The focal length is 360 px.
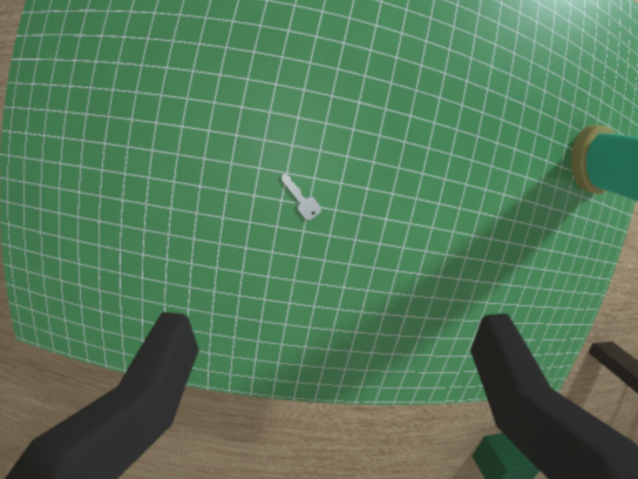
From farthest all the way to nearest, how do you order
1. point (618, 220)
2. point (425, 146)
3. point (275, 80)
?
point (618, 220), point (425, 146), point (275, 80)

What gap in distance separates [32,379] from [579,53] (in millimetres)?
1853

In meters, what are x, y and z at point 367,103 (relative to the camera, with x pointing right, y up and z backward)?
(0.046, 0.129, -0.323)

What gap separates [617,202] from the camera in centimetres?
39.5

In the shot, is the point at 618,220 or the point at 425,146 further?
the point at 618,220

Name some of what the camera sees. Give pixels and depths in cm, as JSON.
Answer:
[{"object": "key", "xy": [304, 203], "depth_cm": 34.3}]

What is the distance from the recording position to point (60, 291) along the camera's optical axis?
0.344 metres

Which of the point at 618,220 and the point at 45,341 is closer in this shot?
the point at 45,341

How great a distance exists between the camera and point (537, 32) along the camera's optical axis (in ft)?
1.027

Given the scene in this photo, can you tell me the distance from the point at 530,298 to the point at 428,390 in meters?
0.184

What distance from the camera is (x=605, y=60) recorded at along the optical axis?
1.080 feet

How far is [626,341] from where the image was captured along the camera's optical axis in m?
1.398

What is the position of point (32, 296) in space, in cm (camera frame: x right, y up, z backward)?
(-35.2, -7.4, -34.1)

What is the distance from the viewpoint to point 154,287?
35.5cm

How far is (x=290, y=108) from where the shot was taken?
1.041ft

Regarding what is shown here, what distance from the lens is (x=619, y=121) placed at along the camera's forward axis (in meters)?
0.358

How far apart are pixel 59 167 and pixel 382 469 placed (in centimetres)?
164.1

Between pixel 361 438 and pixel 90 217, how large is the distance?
133.2 cm
